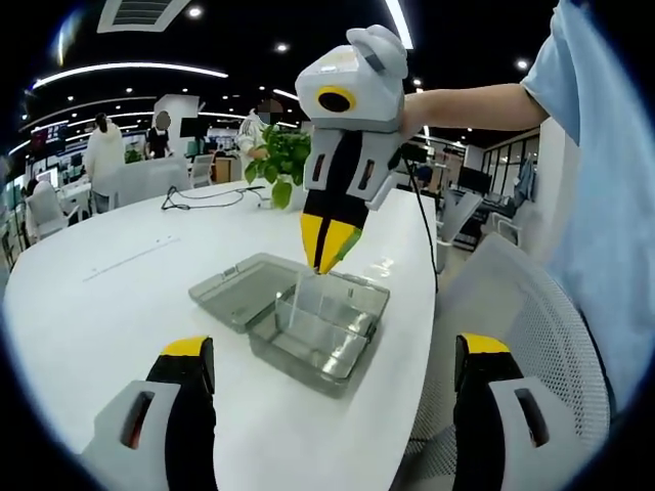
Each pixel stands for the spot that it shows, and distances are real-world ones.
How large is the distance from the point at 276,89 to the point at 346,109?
562.5cm

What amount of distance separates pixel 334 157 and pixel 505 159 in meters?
6.410

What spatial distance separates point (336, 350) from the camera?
23.0 cm

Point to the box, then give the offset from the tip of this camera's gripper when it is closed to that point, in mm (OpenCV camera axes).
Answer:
(326, 343), offset (-10, 56, 116)

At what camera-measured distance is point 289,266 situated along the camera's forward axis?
35.3 centimetres

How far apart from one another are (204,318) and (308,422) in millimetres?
194

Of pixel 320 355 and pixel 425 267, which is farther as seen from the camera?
pixel 425 267

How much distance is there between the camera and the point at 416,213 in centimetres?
100.8

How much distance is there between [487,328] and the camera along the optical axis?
20.9 cm

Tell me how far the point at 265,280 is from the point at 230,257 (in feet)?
0.485

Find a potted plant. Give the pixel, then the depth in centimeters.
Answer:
[277, 159], 66.9 centimeters

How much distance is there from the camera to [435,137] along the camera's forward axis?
517.9 centimetres

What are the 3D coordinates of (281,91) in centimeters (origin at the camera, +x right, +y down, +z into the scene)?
(-124.6, -375.6, 424.6)

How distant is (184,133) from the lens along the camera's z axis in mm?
2688

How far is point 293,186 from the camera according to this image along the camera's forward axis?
70.7 centimetres

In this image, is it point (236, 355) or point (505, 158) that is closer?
point (236, 355)

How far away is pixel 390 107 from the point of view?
127 millimetres

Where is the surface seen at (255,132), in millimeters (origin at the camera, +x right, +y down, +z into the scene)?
(-573, -829, 1378)

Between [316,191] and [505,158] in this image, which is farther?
[505,158]
